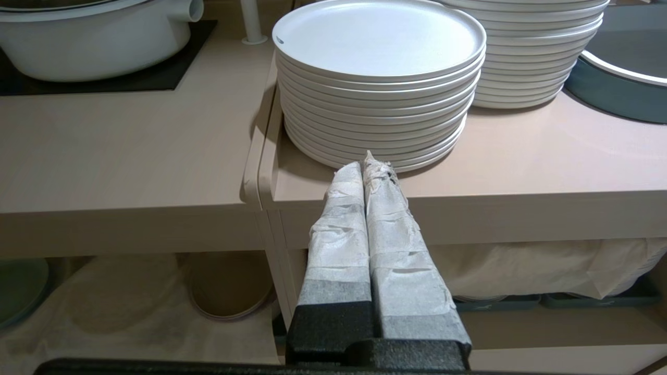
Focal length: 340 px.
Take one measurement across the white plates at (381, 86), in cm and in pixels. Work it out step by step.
True span: about 21.5 cm
Edge pixels: (279, 86), (477, 86)
Span in the image = 477 - 279 = 198 px
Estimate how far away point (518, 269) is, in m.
0.654
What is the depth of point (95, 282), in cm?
77.9
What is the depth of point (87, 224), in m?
0.376
